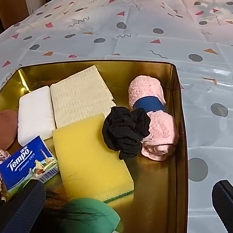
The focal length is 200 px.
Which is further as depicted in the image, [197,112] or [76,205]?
[197,112]

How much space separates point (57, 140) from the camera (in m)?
0.233

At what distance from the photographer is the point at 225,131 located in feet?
0.864

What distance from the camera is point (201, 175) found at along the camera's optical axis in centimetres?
22.2

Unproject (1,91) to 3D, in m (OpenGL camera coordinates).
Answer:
(-0.194, 0.043, -0.297)

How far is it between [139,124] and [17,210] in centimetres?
15.0

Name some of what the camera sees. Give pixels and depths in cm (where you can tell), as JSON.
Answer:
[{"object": "gold tray", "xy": [180, 154]}, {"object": "yellow sponge", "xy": [90, 158], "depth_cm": 21.2}, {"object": "green bottle", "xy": [97, 226], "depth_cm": 15.5}, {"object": "blue tissue pack", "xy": [28, 163], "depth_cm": 22.1}, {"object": "white block", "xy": [36, 112], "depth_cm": 28.5}, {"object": "black scrunchie", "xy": [127, 129], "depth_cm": 19.3}]

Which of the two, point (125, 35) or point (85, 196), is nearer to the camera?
point (85, 196)

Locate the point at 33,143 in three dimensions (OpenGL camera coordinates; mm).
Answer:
(-108, -34, -242)

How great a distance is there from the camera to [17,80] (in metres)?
0.335

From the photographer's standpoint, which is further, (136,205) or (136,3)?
(136,3)

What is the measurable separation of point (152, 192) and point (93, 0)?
693 mm

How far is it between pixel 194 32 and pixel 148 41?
7.59 inches

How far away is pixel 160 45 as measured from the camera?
434 mm

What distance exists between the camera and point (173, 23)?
0.551 m

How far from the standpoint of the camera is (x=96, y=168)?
0.670ft

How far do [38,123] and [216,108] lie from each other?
0.888ft

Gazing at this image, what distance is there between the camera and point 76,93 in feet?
0.965
